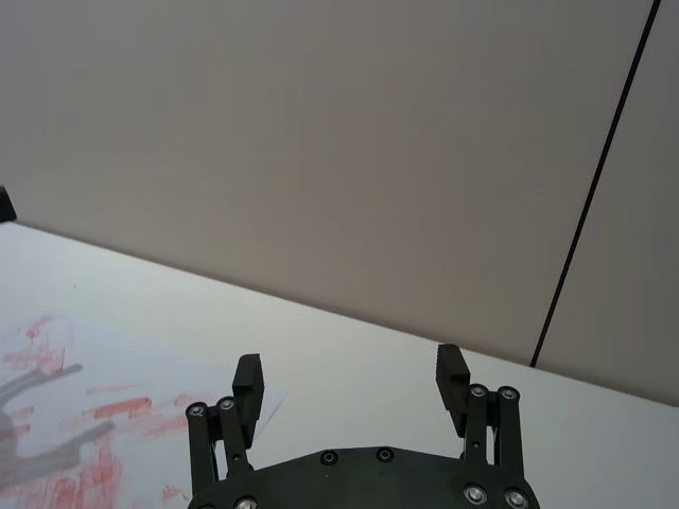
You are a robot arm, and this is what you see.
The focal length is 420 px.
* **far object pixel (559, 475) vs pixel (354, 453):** pixel (559, 475)
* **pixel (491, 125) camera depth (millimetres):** 331
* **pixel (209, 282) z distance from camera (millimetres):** 501
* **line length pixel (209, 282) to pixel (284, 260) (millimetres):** 107
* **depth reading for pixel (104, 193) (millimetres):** 521
